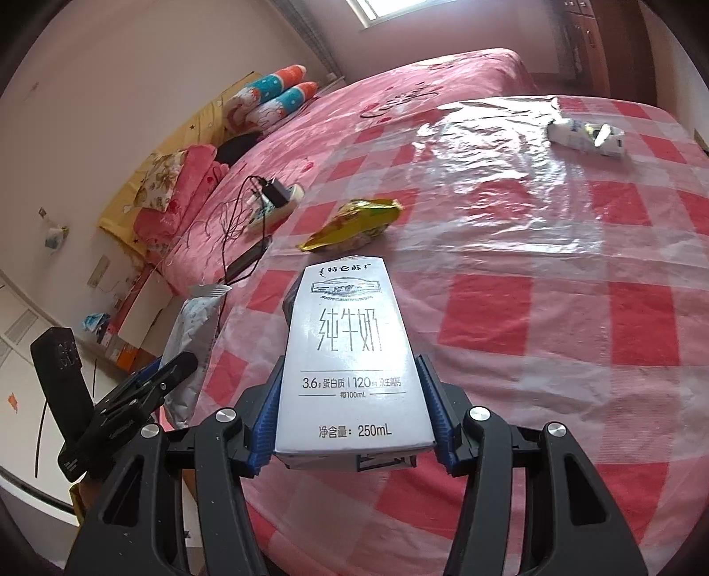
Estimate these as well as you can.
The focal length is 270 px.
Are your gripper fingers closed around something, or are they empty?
Closed around something
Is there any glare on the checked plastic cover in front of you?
Yes, bright glare towards the far end
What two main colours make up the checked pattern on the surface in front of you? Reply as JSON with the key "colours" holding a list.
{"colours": ["red", "white"]}
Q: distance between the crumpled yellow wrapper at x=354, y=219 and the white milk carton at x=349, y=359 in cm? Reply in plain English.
My estimate is 15.2 centimetres.
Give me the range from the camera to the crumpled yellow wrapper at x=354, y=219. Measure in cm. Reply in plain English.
Its depth is about 23.0 centimetres.
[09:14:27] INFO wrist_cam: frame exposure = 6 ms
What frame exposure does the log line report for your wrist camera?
6 ms
